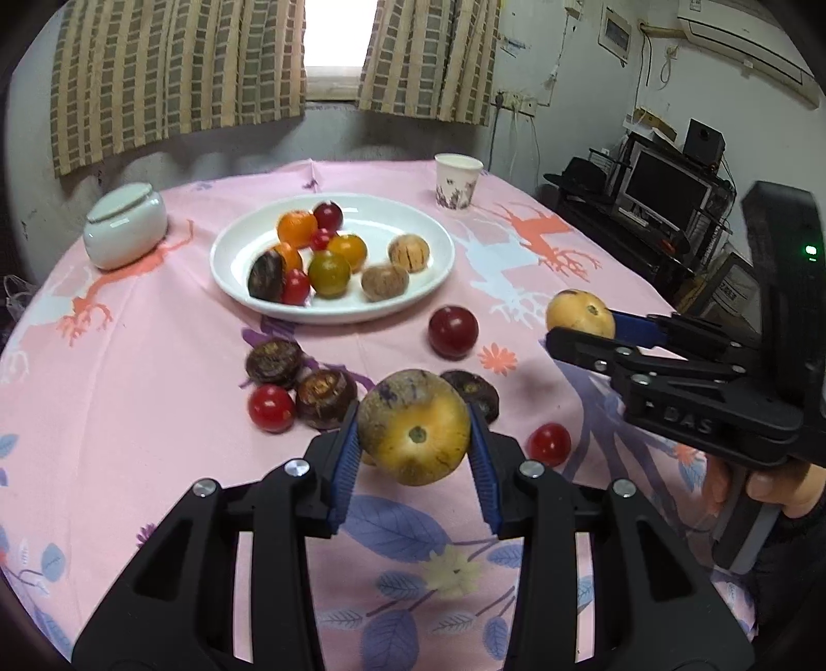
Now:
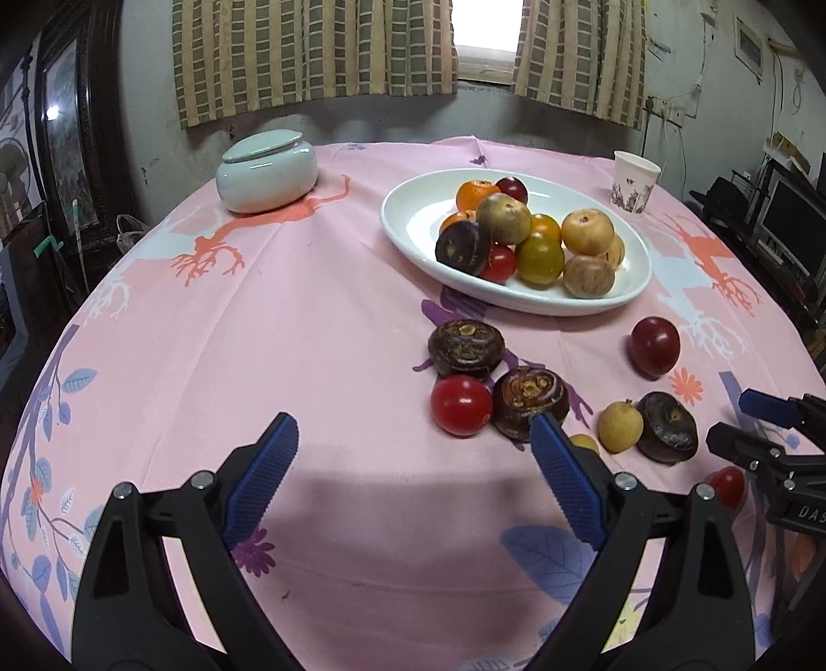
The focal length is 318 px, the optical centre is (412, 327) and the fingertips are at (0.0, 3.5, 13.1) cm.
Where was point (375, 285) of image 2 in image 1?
[208, 322]
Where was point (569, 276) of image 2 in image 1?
[364, 284]
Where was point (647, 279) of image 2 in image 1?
[445, 272]
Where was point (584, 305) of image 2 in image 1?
[377, 307]
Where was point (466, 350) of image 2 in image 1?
[268, 364]
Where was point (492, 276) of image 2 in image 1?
[291, 299]
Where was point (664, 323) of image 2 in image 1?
[456, 309]
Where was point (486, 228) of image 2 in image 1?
[280, 259]
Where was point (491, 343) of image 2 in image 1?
[289, 356]
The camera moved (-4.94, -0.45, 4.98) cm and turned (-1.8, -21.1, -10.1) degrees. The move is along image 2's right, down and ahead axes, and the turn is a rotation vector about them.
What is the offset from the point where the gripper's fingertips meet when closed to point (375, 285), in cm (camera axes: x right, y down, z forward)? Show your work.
In image 1: (208, 322)
Lens distortion: too large to triangulate
Depth by eye ≈ 23.0 cm
Right of the camera = (x − centre x) × depth ÷ focal length = (375 − 412) × 23.0 ÷ 318 = -2.7 cm
Down from the camera = (y − centre y) × depth ÷ focal length = (285 − 327) × 23.0 ÷ 318 = -3.0 cm
Offset = (right, down, depth) − fingertips = (-2.7, -3.0, 23.0) − (0.0, 3.5, 13.1) = (-2.7, -6.5, 9.9) cm
Between the fingers? no
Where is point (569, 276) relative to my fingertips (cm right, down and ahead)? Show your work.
In image 1: (364, 284)
Lens distortion: too large to triangulate
Depth by eye ≈ 20.6 cm
Right of the camera ≈ 11.2 cm
Down from the camera ≈ -3.7 cm
Offset = (right, down, depth) − fingertips = (11.2, -3.7, 20.6) − (0.0, 3.5, 13.1) = (11.2, -7.2, 7.5) cm
Between the fingers? no
